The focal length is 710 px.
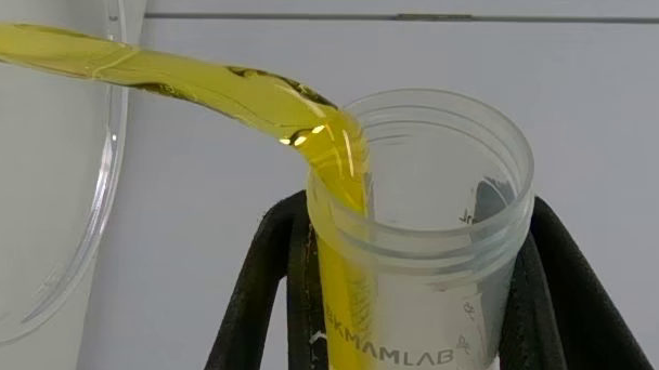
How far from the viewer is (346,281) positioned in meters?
0.143

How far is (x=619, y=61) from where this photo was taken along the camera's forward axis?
39.8 centimetres

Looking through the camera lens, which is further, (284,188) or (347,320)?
(284,188)

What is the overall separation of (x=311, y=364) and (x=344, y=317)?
25 millimetres

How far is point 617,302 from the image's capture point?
1.128 feet

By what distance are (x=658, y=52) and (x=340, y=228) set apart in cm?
32.7

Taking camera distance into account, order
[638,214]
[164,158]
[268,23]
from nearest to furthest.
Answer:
[638,214]
[164,158]
[268,23]

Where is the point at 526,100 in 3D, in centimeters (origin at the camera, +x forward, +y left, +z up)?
(39.3, -10.9, 4.6)

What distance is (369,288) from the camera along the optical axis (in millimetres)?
139

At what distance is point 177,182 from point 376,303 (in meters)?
0.270

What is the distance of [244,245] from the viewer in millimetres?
375

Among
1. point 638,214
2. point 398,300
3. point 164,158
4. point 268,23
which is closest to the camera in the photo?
point 398,300

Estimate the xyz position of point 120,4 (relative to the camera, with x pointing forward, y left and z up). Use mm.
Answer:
(393, 112, 97)

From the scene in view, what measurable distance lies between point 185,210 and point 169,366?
0.084 m

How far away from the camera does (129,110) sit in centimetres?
41.4

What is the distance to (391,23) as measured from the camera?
421 millimetres

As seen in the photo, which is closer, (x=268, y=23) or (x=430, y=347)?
(x=430, y=347)

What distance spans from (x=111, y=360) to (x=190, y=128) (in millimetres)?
135

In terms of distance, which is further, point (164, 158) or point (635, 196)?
point (164, 158)

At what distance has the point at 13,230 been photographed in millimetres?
290

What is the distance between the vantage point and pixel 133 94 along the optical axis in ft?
1.371

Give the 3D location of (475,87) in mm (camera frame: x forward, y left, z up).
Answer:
(399, -82, 54)

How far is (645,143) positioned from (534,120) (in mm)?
60
